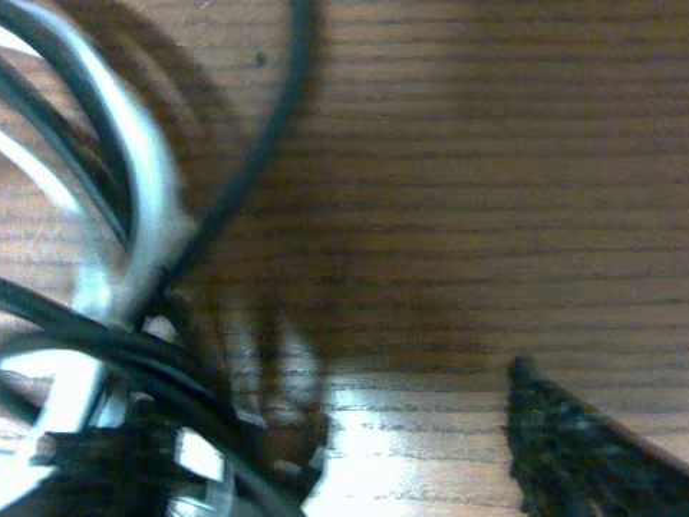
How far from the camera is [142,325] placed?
104mm

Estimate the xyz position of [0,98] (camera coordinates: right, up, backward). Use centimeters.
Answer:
(-7.3, 3.4, -9.5)

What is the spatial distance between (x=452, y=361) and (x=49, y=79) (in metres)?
0.11

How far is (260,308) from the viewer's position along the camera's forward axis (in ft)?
0.34

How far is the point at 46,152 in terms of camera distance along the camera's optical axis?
9.7 cm

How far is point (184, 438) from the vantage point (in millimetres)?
105

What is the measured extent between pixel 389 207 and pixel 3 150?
84 millimetres

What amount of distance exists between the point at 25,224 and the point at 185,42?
0.176 ft

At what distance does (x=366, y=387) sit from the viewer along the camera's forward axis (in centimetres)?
10.9

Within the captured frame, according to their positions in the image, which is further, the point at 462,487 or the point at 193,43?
the point at 462,487

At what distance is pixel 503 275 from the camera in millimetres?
104

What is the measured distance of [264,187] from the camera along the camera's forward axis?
0.10 m

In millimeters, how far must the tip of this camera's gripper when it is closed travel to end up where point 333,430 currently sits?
17

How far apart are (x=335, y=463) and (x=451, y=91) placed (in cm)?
8.9

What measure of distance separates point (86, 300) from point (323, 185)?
0.06 metres

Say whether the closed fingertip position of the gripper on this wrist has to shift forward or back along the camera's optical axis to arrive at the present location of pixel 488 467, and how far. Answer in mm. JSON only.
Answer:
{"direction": "forward", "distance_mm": 19}

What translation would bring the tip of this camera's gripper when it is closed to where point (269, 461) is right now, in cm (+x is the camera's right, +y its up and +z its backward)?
(-1.5, -1.5, -1.7)

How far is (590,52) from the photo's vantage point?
0.314ft

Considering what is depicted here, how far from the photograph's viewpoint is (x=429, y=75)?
0.10 meters

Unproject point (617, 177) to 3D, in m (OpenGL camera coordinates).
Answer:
(0.058, 0.017, -0.101)

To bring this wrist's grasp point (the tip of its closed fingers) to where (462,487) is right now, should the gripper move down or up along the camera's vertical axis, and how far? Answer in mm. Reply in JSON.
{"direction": "down", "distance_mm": 21}

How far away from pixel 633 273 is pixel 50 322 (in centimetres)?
13.1

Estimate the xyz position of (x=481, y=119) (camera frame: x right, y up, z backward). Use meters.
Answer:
(0.028, 0.029, -0.098)
